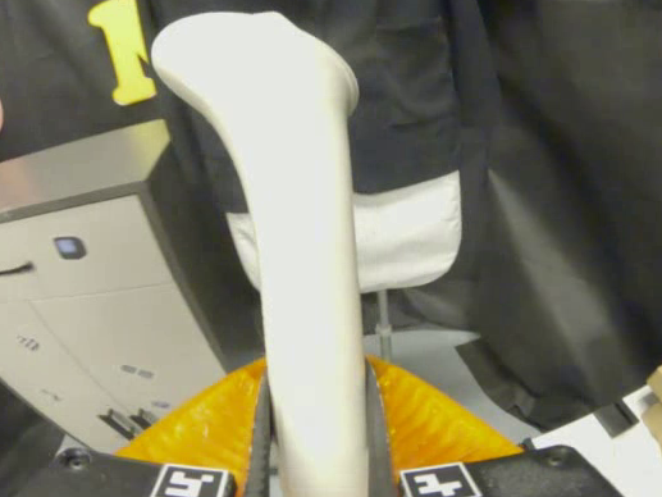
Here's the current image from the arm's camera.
Operator: Any grey cabinet in view? Write 1 for yes and 0 for no.
Robot: 1
Operator: How far from the camera would you say pixel [423, 174] is in m?
Robot: 0.530 metres.
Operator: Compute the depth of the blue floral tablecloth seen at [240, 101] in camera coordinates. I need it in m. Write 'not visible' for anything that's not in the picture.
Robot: not visible
Operator: How far from the camera would you say pixel [400, 431] is in m?
Robot: 0.101 metres.
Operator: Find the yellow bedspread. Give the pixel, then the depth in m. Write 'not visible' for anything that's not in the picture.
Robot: not visible
